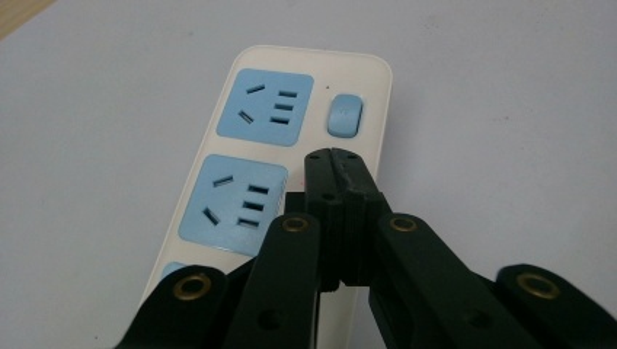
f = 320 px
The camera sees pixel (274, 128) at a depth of 13 cm.
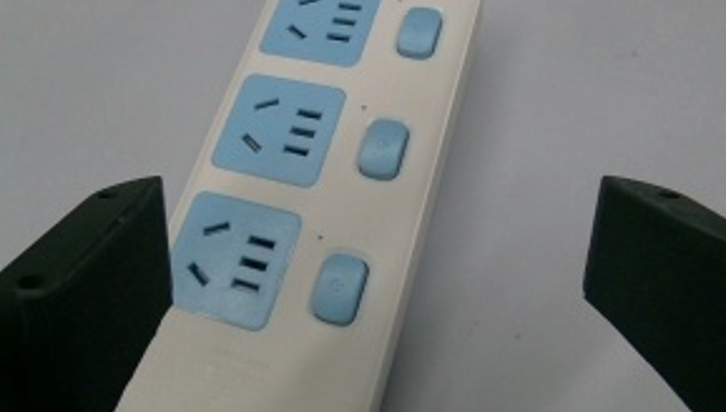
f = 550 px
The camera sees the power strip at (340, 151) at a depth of 16 cm.
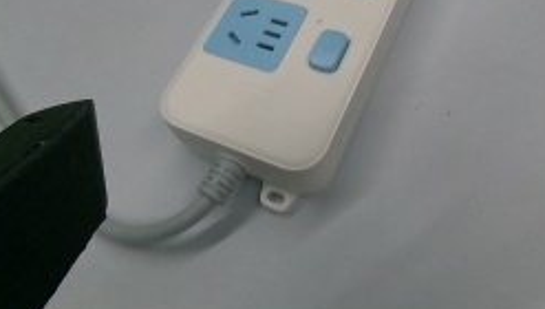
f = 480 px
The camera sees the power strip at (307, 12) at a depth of 19 cm.
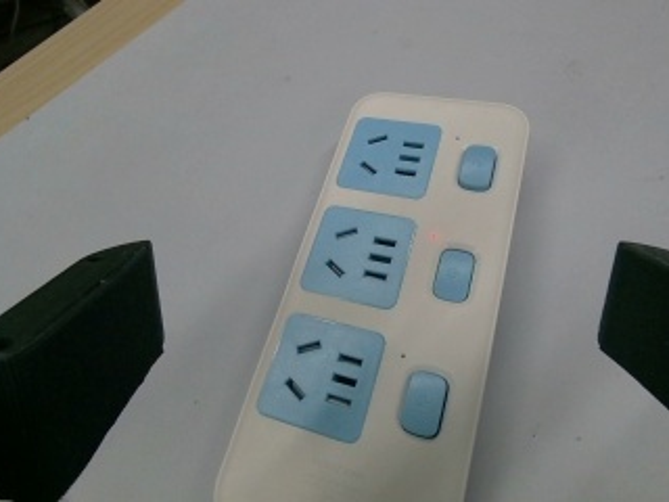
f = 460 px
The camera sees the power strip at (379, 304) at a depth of 15 cm.
